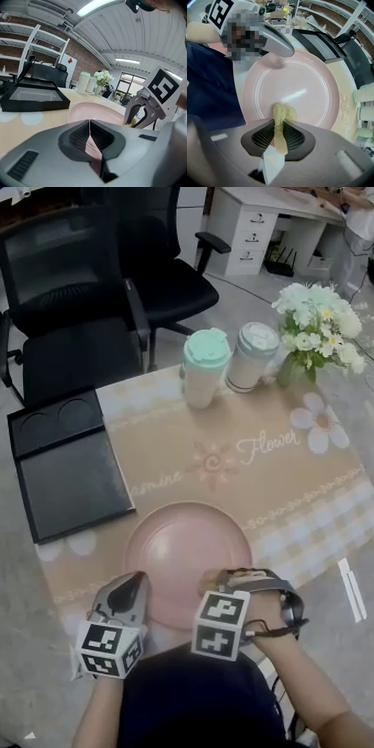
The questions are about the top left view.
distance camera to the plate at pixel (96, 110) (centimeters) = 26
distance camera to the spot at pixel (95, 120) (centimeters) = 10
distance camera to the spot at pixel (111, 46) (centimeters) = 210
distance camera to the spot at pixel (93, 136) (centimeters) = 9
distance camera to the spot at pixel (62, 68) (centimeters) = 127
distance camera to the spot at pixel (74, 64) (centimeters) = 166
